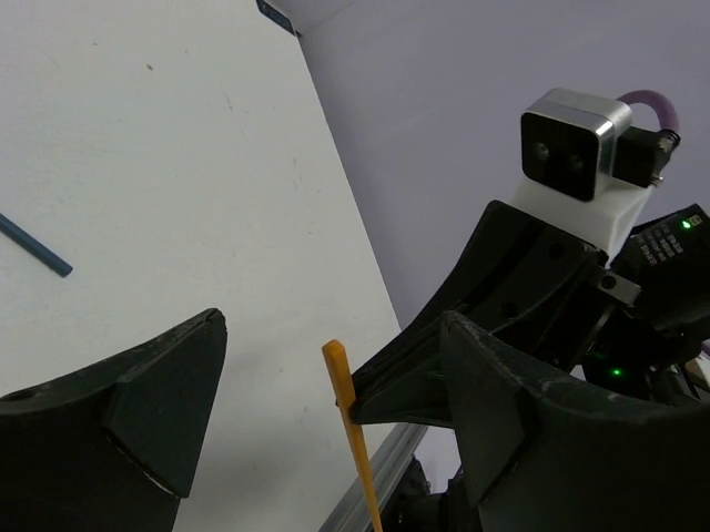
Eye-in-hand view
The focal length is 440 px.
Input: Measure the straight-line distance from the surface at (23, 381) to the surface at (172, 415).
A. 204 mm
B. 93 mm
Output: A
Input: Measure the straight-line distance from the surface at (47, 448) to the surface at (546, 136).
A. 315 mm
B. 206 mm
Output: B
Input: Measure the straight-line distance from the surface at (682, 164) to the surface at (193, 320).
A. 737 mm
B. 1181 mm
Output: A
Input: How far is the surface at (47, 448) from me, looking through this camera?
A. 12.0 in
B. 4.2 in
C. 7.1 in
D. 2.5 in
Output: D
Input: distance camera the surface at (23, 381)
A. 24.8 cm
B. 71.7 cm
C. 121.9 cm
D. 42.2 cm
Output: A
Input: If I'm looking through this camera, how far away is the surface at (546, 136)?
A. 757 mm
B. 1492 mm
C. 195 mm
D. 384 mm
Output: C
